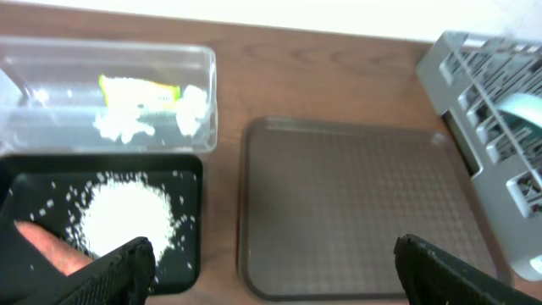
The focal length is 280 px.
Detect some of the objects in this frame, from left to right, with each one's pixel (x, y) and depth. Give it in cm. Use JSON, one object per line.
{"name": "black tray", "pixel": [37, 185], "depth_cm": 38.2}
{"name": "clear plastic container", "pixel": [52, 99], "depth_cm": 45.7}
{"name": "orange carrot", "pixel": [67, 259], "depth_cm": 32.3}
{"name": "crumpled white plastic", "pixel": [116, 123], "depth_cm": 39.1}
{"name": "yellow green packet", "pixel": [118, 92], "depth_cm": 44.0}
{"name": "crumpled white plastic", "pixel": [192, 107], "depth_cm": 38.9}
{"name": "brown tray", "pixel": [324, 208], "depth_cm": 43.1}
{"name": "gray plastic basket", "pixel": [464, 76], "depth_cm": 53.0}

